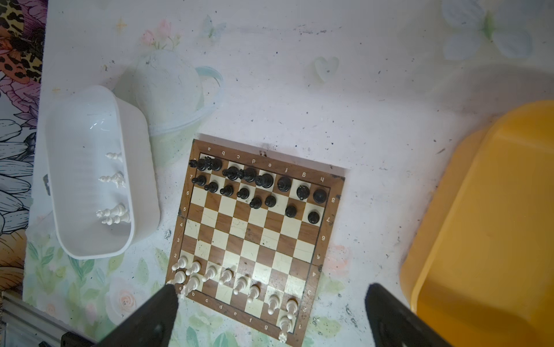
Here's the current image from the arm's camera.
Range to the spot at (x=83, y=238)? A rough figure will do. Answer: 34 cm
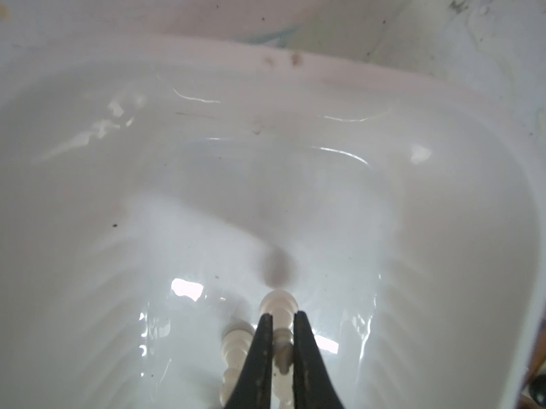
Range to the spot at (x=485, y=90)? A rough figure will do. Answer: 12 cm
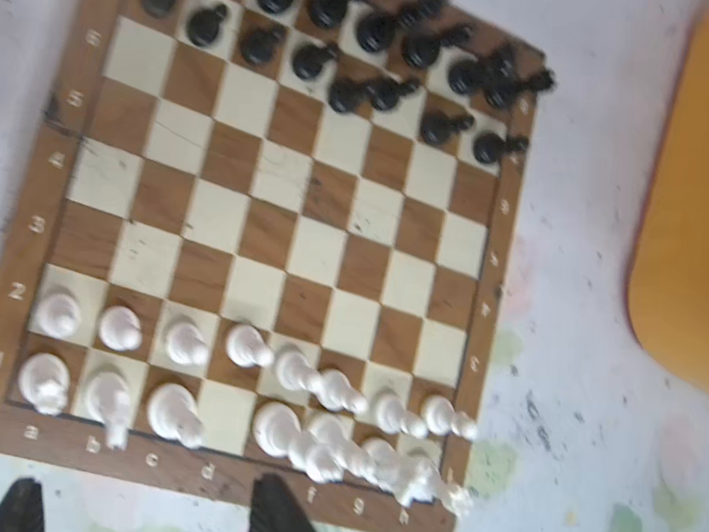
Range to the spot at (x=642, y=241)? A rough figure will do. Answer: 40 cm
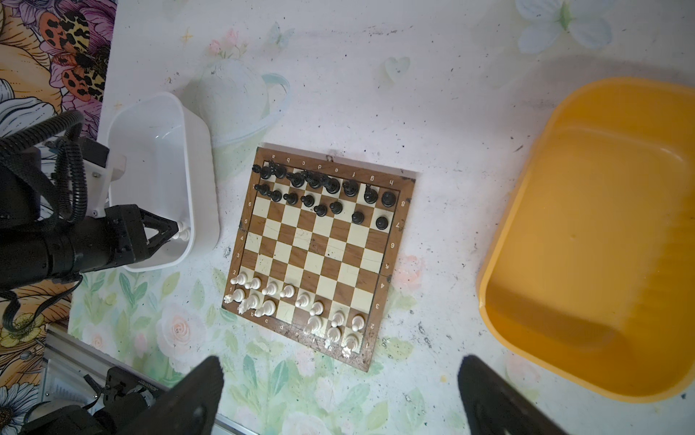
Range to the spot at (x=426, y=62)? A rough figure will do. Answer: 32 cm
